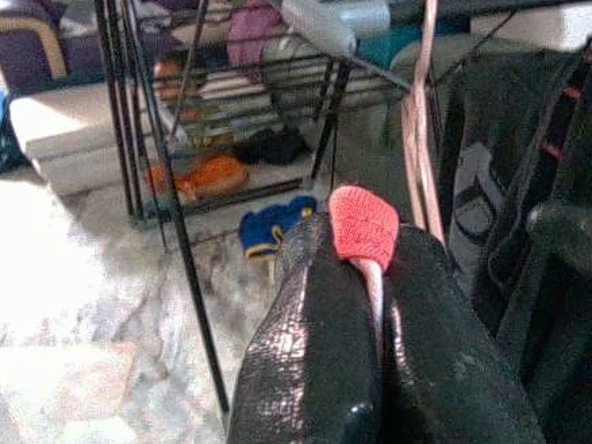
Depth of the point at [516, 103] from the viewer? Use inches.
21.8

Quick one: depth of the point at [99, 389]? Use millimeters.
1123

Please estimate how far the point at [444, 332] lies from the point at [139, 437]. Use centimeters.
108.2

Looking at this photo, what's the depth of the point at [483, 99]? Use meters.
0.582

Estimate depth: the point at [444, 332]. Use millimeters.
66

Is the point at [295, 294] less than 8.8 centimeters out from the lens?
yes

